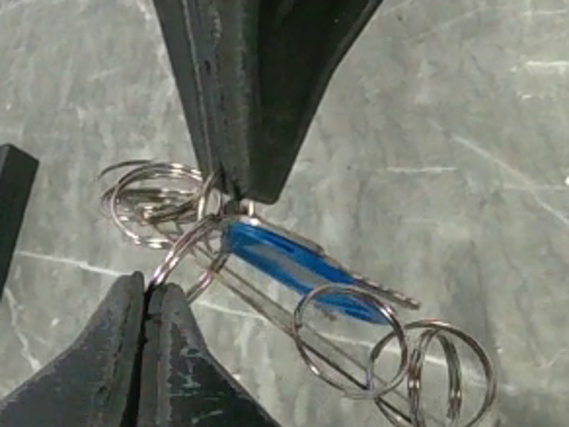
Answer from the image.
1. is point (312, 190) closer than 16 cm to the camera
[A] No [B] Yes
A
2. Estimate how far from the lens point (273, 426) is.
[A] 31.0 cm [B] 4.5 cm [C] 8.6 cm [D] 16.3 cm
C
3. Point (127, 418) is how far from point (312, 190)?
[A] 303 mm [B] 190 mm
A
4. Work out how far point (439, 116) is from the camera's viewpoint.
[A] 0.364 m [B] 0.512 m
A
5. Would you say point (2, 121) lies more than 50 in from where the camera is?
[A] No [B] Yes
A
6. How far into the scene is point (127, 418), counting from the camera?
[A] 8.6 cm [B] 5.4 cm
A
